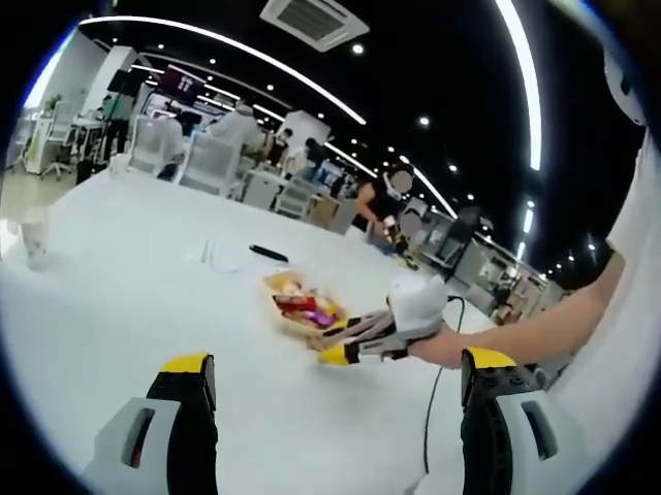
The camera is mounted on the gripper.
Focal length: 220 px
<question>Give me the depth of the snack tray at pixel (294, 306).</question>
<answer>41.0 centimetres.</answer>
<question>Which is farther from the spot the photo was taken from, the point at (358, 236) or the point at (161, 285)?</question>
<answer>The point at (358, 236).</answer>
<question>Can you tell how far the point at (232, 406) is from the camera?</question>
<answer>18.5 centimetres.</answer>
<question>the camera and the point at (387, 216) less than 400 centimetres apart? (Y/N)</question>
<answer>Y.</answer>
<question>For this image, is the point at (162, 143) less than 60 centimetres away from the camera? (Y/N)</question>
<answer>N.</answer>
<question>Estimate the camera's range to the point at (373, 228).</question>
<answer>162.6 centimetres.</answer>
<question>Guess how far the point at (172, 235) is from the lens.</question>
<answer>42.1 centimetres.</answer>
<question>What's the straight distance from the snack tray at pixel (294, 306) over to the point at (387, 216)?</question>
<answer>133.3 centimetres.</answer>
